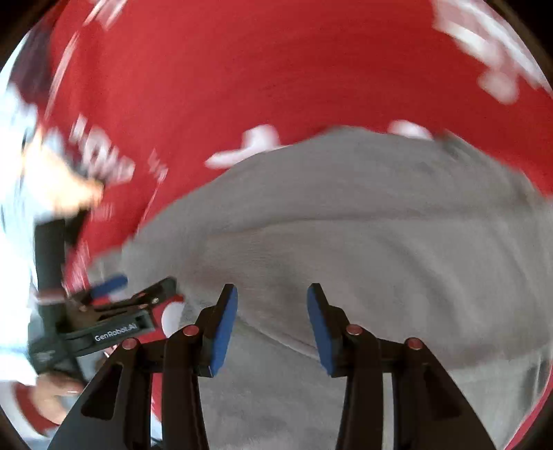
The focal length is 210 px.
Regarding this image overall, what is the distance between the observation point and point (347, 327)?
8.0 centimetres

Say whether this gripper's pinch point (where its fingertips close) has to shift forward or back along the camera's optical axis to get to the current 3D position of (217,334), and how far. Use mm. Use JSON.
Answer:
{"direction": "back", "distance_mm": 51}

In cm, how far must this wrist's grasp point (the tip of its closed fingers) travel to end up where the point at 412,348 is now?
8.8

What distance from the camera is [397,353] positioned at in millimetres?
66

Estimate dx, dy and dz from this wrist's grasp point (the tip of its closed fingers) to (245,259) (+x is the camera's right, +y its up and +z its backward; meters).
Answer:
(-0.029, 0.011, -0.095)

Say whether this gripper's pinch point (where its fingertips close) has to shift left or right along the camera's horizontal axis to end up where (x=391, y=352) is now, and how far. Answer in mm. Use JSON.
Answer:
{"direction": "right", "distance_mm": 47}

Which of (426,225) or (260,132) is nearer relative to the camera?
(426,225)

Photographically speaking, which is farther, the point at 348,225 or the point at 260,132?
the point at 260,132

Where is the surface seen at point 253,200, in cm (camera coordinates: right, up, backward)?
(-2.1, 4.3, -25.4)

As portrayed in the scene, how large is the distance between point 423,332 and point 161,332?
327 millimetres

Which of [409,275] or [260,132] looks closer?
[409,275]

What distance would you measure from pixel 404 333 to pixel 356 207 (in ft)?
0.427

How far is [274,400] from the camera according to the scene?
0.155m

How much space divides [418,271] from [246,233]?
7.14 inches

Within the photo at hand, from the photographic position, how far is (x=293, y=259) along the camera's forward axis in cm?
20.5

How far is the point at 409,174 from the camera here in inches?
7.40

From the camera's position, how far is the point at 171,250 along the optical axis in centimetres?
30.5

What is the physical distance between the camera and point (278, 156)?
0.861ft

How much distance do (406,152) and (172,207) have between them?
0.359 metres

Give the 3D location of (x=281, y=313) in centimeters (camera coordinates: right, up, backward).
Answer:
(1.0, -7.3, -19.0)

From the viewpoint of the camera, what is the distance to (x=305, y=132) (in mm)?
234

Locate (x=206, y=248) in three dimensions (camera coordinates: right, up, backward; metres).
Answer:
(-0.081, -0.016, -0.257)

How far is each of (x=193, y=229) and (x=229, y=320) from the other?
220 millimetres

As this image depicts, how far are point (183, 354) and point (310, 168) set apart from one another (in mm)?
228

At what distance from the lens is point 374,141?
0.210 m
